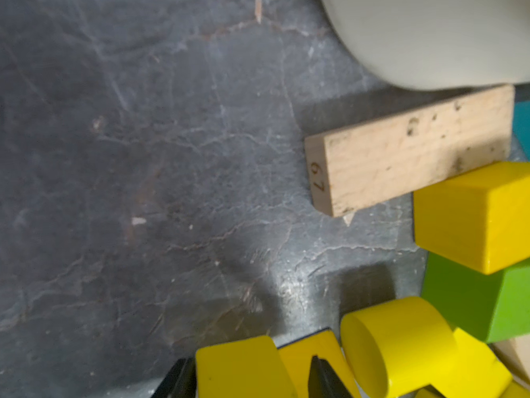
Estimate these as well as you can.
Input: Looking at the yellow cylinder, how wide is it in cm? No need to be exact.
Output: I'd say 4 centimeters.
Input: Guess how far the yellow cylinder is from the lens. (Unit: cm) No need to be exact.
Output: 10 centimeters from the camera.
